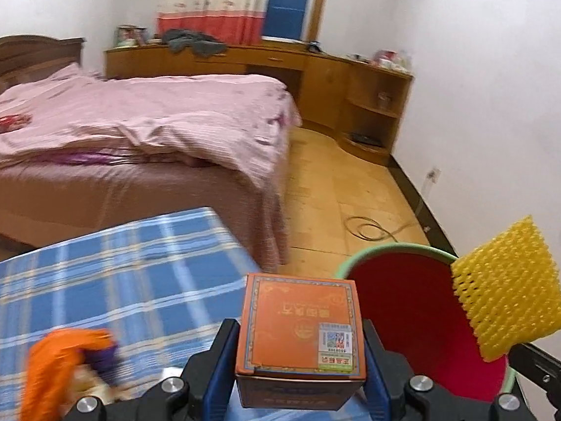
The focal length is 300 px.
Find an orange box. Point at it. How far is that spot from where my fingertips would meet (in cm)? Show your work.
Where the fingertips would meet: pixel (300, 328), depth ~ 13.1 cm
Orange box: pixel (300, 355), depth ~ 9.5 cm
Ahead = object depth - fingertip depth = 9.5 - 13.1 = -3.6 cm
Right of the fingertips ~ 0.0 cm
Down from the fingertips ~ 0.0 cm
Straight-line distance = sqrt(ahead**2 + right**2 + down**2) = sqrt((-3.6)**2 + 0.0**2 + 0.0**2) = 3.6 cm
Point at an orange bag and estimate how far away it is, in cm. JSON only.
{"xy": [53, 358], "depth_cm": 14.2}
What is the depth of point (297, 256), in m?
1.301
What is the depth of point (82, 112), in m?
1.032
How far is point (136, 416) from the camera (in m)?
0.060
